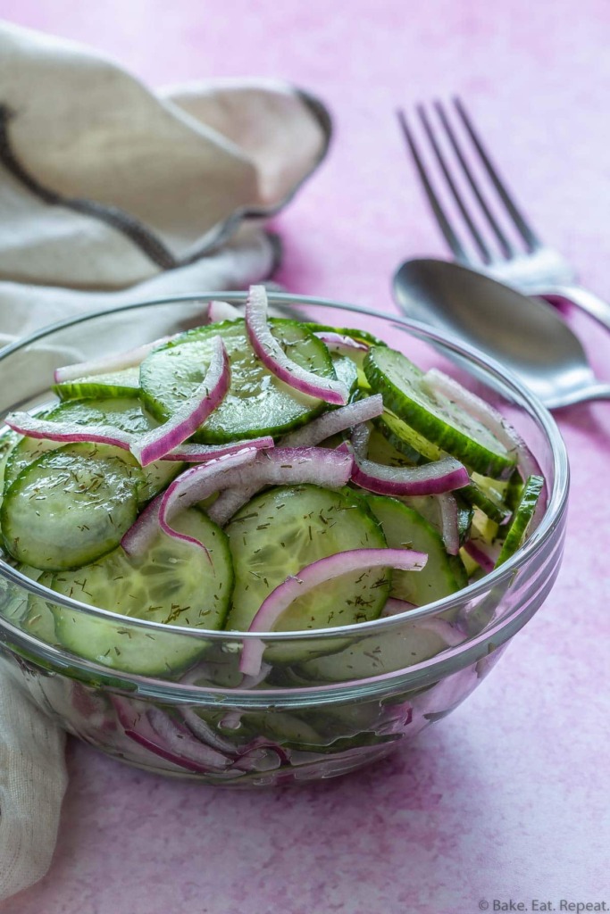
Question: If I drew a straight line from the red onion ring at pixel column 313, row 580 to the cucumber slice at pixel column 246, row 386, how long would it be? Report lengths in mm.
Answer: 65

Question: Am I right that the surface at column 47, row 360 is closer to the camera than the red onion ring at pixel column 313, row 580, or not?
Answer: Nope.

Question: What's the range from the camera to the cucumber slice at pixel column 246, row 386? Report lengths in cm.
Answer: 38.4

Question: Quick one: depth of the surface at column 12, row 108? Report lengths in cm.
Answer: 57.1

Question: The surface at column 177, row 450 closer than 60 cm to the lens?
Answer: Yep.

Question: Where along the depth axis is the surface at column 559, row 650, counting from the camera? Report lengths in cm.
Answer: 43.3

